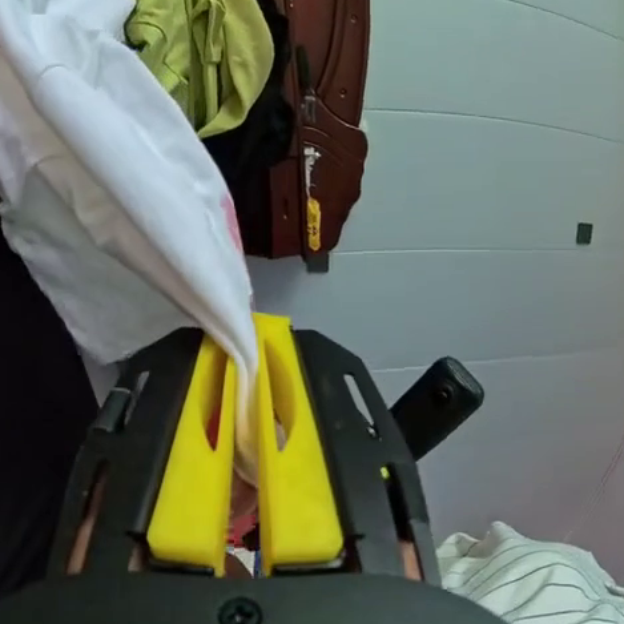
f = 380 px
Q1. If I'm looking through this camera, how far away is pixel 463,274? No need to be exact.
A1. 1.8 m.

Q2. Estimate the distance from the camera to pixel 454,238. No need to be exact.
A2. 1.8 m.

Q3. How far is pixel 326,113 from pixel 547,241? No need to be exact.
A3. 1.3 m.

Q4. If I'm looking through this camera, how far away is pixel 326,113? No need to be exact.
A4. 1.4 m.

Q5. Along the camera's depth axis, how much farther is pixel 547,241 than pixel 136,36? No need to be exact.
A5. 1.3 m.

